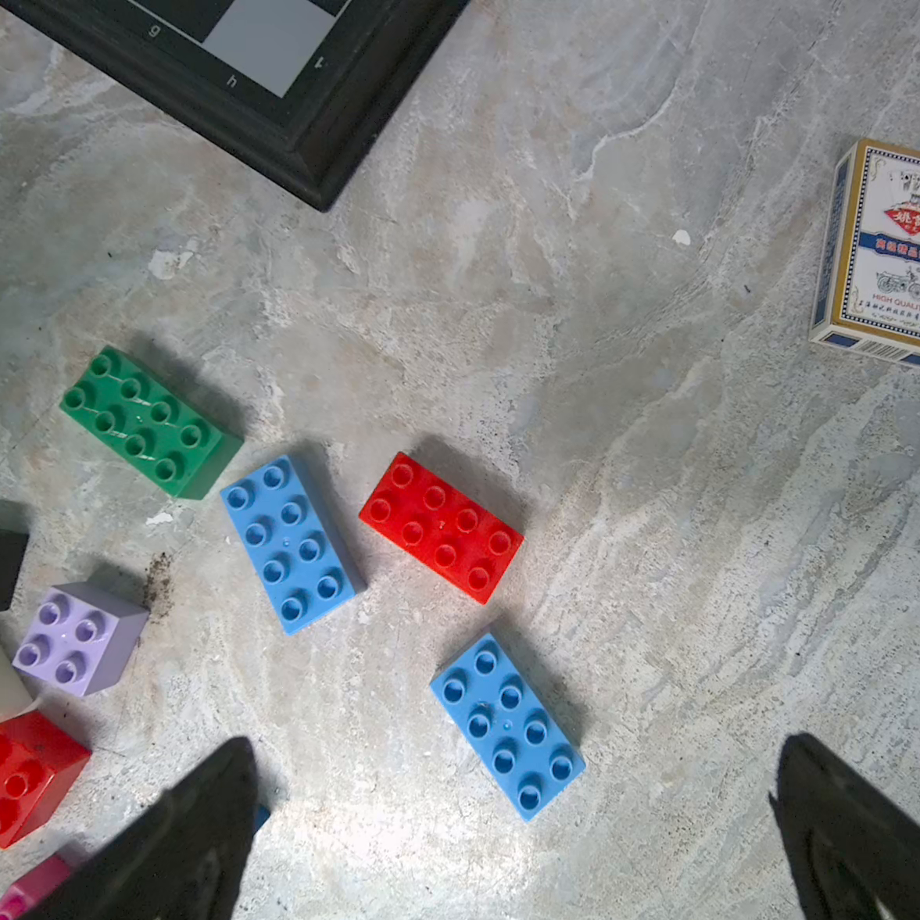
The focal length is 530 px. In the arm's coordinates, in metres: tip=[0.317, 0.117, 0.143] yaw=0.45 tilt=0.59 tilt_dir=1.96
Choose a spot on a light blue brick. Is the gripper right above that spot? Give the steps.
Light blue brick: at (482, 692)
Going straight down, the gripper lands at: (500, 628)
Error right in the image ≈ -0.007 m
Error up in the image ≈ -0.020 m
Image right, in the arm's axes = (cos(yaw), sin(yaw)) = (cos(0.45), sin(0.45)) = (0.900, 0.435)
Image up, in the arm's axes = (-sin(yaw), cos(yaw)) = (-0.435, 0.900)
Move = error right * image right + error up * image up = -0.007 * (0.900, 0.435) + (-0.020) * (-0.435, 0.900) = (0.002, -0.021) m
Target = tip + move = (0.317, 0.117) + (0.002, -0.021) = (0.319, 0.096) m
Length of the move = sqrt(0.002^2 + (-0.021)^2) = 0.021 m
Lined up (within 0.02 m)? 0.021 >= 0.02, so no
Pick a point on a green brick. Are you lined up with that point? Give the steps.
Green brick: at (117, 402)
Going straight down, the gripper lands at: (500, 628)
Error right in the image ≈ -0.162 m
Error up in the image ≈ 0.088 m
Image right, in the arm's axes = (cos(yaw), sin(yaw)) = (cos(0.45), sin(0.45)) = (0.900, 0.435)
Image up, in the arm's axes = (-sin(yaw), cos(yaw)) = (-0.435, 0.900)
Move = error right * image right + error up * image up = -0.162 * (0.900, 0.435) + 0.088 * (-0.435, 0.900) = (-0.184, 0.009) m
Target = tip + move = (0.317, 0.117) + (-0.184, 0.009) = (0.133, 0.126) m
Length of the move = sqrt((-0.184)^2 + 0.009^2) = 0.184 m
Lined up (within 0.02 m)? 0.184 >= 0.02, so no
